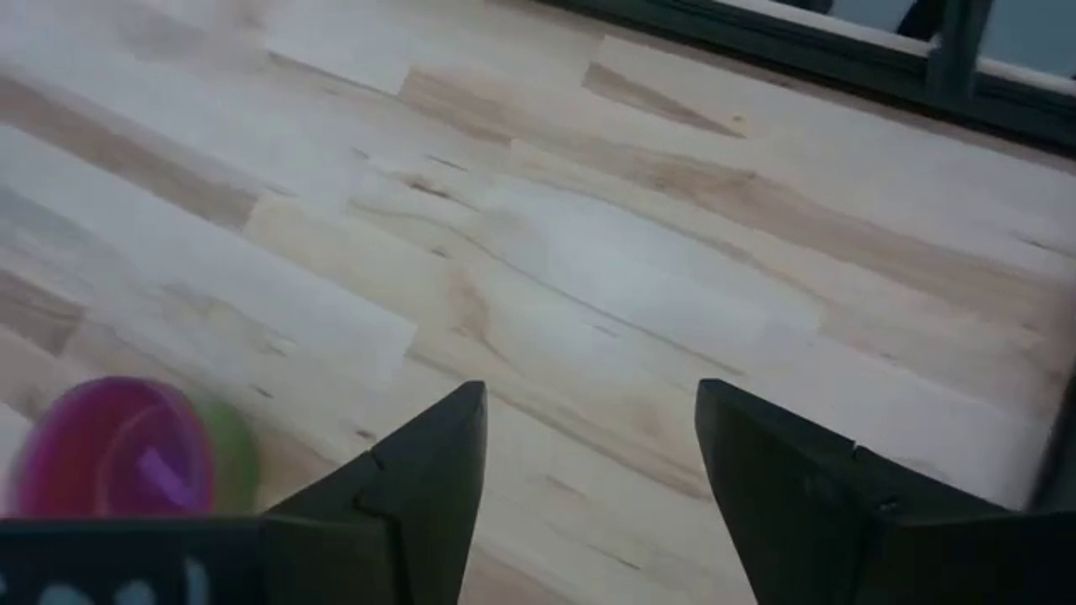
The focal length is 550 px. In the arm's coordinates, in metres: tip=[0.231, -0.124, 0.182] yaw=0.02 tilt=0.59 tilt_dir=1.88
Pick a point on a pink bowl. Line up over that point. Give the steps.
Pink bowl: pixel (118, 454)
Spot straight below the gripper: (625, 410)
Offset right in the image: about -0.300 m
Offset up in the image: about -0.028 m
Image right, in the arm's axes = (cos(yaw), sin(yaw)) = (cos(0.02), sin(0.02)) = (1.000, 0.020)
Image up, in the arm's axes = (-sin(yaw), cos(yaw)) = (-0.020, 1.000)
Move = offset right * image right + offset up * image up = -0.300 * (1.000, 0.020) + (-0.028) * (-0.020, 1.000) = (-0.299, -0.034) m
Goal = tip + move = (0.231, -0.124) + (-0.299, -0.034) = (-0.068, -0.158) m
Distance to move = sqrt((-0.299)^2 + (-0.034)^2) = 0.301 m
Lined up to begin with (within 0.02 m)? 0.301 >= 0.02, so no
